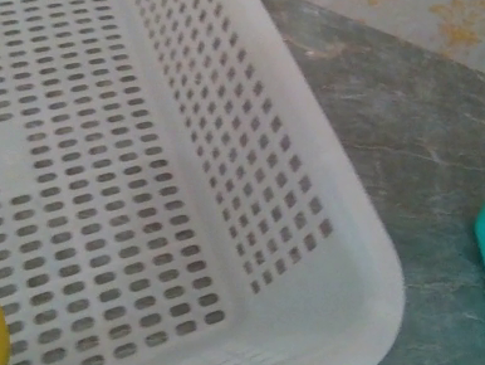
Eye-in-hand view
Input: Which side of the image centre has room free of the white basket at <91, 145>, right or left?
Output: right
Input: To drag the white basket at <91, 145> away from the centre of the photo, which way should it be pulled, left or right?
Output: left
